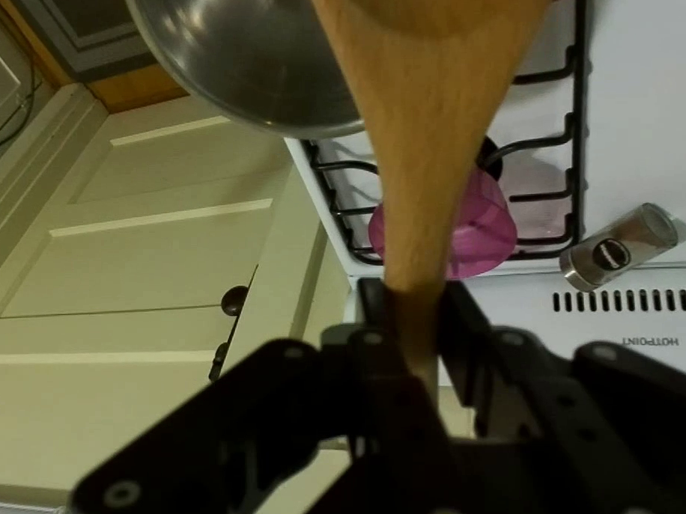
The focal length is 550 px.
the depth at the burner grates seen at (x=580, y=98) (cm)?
~42.2 cm
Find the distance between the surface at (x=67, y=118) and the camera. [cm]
~161.5 cm
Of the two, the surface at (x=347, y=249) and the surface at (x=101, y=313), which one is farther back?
the surface at (x=101, y=313)
